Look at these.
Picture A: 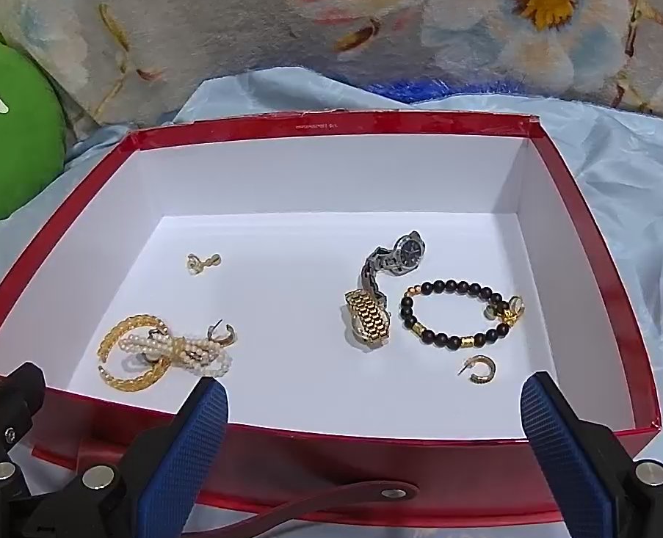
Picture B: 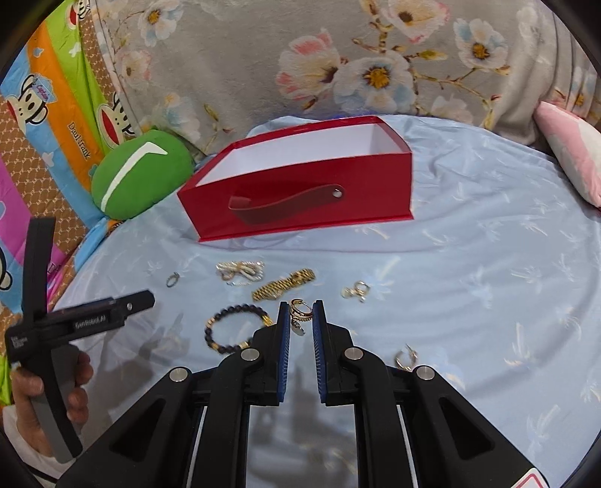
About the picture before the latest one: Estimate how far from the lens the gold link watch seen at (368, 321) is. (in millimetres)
Around 270 millimeters.
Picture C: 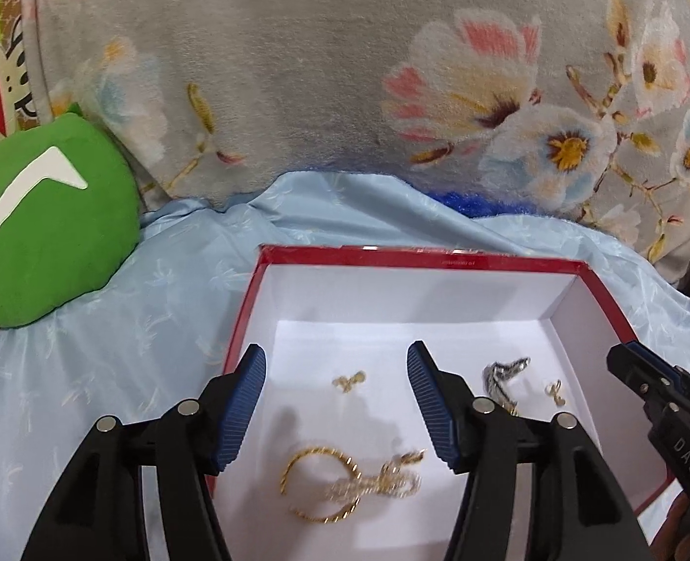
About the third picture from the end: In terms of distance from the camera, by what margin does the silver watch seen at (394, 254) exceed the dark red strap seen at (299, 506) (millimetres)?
Around 145 millimeters.
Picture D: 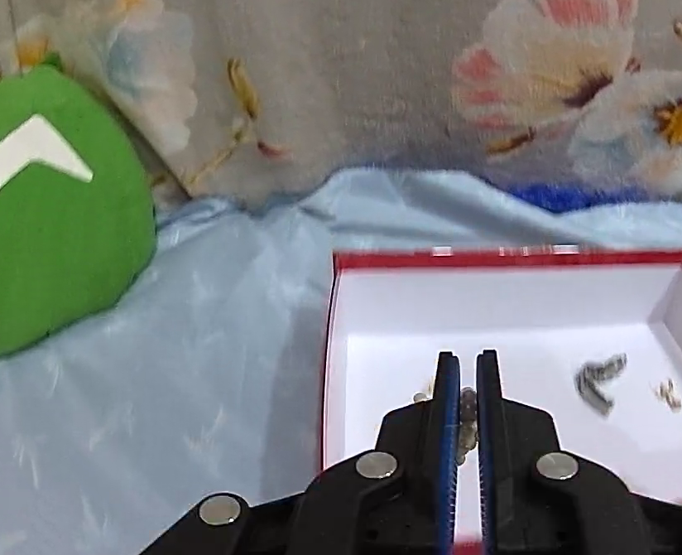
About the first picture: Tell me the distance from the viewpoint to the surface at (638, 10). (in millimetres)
Around 317 millimeters.
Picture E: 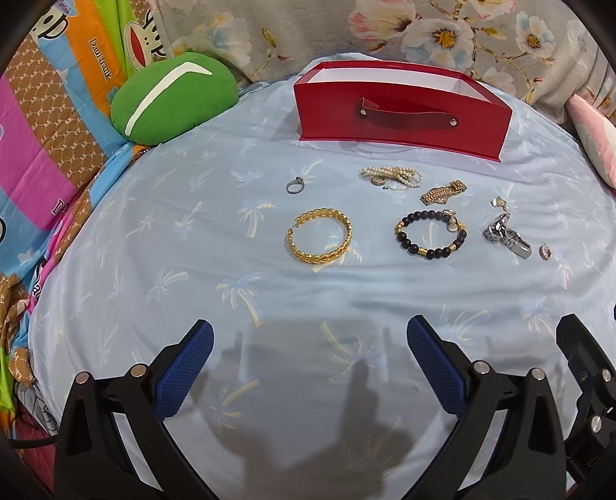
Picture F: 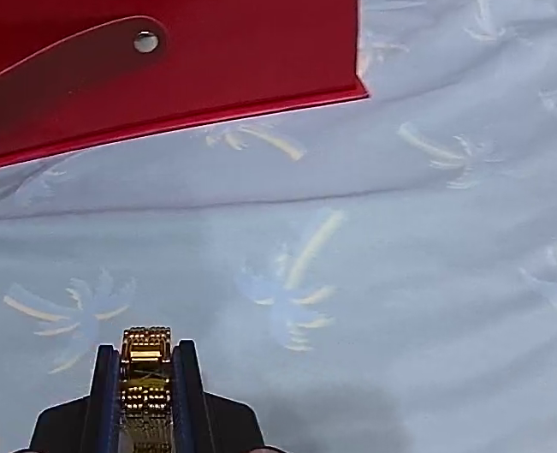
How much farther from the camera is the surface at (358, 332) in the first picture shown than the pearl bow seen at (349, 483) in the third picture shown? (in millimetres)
99 millimeters.
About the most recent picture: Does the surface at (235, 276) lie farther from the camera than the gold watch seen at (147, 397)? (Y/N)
Y.
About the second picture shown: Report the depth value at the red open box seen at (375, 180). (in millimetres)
Around 256 millimeters.
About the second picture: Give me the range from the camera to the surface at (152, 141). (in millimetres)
Around 580 millimeters.
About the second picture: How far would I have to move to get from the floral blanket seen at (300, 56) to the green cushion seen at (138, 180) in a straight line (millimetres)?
Around 561 millimeters.
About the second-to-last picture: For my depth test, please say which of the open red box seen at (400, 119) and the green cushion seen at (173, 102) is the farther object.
The green cushion.
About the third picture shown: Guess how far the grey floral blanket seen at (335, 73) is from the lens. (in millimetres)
Around 266 millimeters.
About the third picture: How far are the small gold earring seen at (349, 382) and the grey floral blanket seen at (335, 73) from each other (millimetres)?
Around 305 millimeters.
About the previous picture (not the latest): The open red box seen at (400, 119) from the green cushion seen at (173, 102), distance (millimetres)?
Around 520 millimeters.
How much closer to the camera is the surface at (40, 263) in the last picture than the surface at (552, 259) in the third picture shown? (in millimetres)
51 millimeters.
